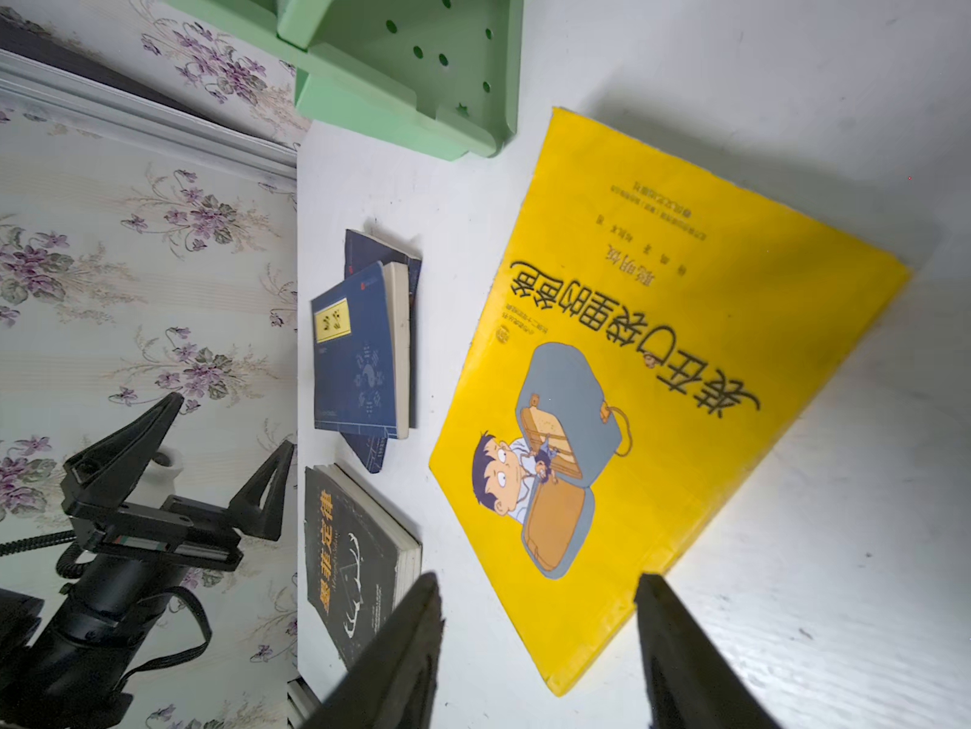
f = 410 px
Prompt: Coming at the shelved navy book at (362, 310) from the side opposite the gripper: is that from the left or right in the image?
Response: left

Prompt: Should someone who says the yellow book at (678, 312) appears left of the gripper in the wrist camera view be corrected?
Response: yes

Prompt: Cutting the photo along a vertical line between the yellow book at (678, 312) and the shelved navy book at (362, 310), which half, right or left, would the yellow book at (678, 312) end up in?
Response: right

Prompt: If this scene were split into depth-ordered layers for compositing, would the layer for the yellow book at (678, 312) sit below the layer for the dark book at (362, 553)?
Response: no

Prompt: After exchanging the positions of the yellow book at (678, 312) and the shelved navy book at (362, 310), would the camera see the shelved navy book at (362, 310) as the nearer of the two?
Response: yes

